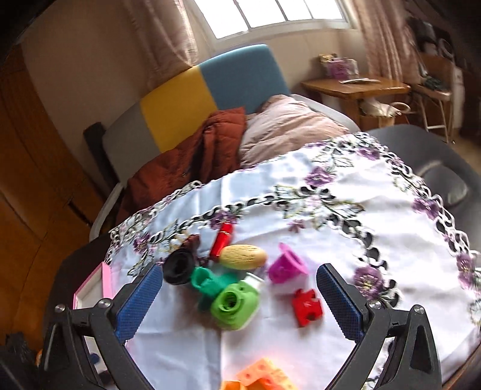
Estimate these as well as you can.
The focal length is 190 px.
In this photo, of the red tube and the tan cob, the more distant one is the red tube.
The real width of the tan cob is roughly 39 mm.
Given the flowered cloth and the red jigsaw block, the farther one from the lens is the flowered cloth.
The z-distance from the camera to the magenta cup is 215 mm.
